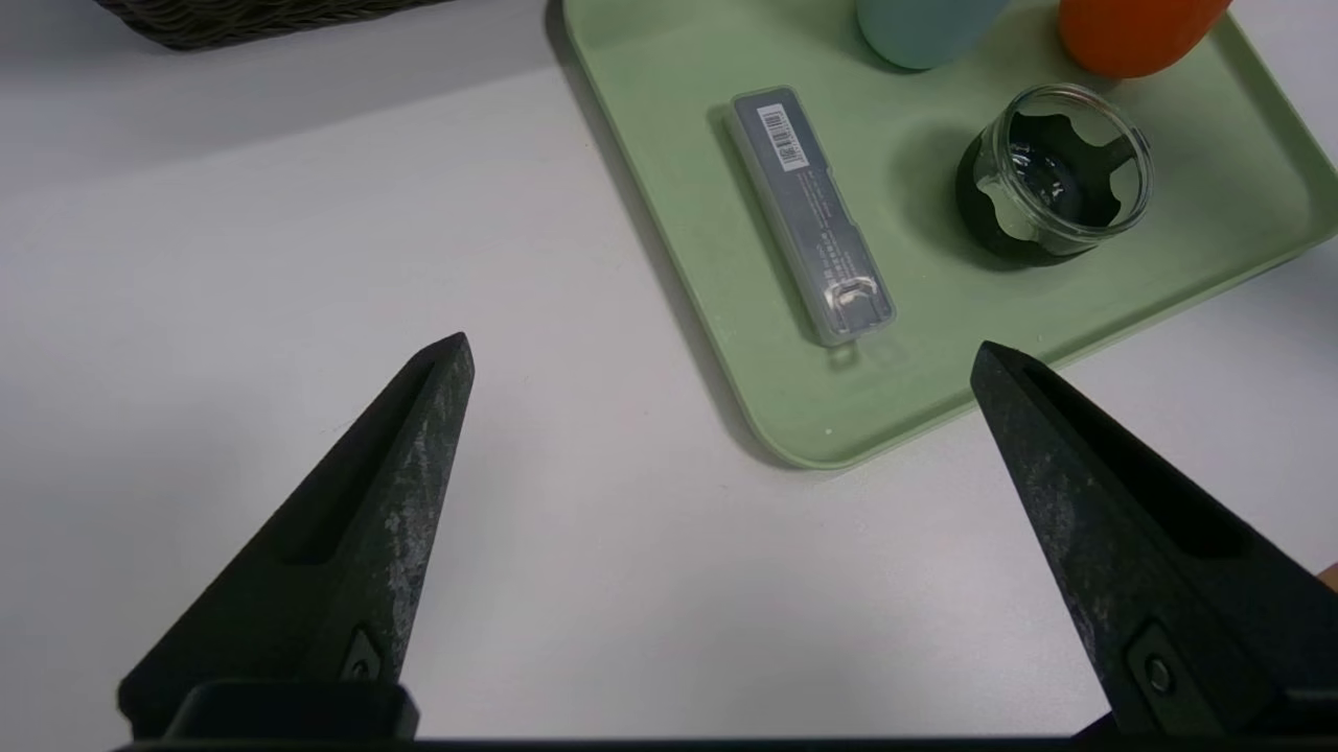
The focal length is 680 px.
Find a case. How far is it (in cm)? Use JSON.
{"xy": [811, 213], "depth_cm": 30.3}
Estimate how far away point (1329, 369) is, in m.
0.35
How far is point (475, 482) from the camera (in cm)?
26.5
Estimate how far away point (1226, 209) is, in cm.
36.8
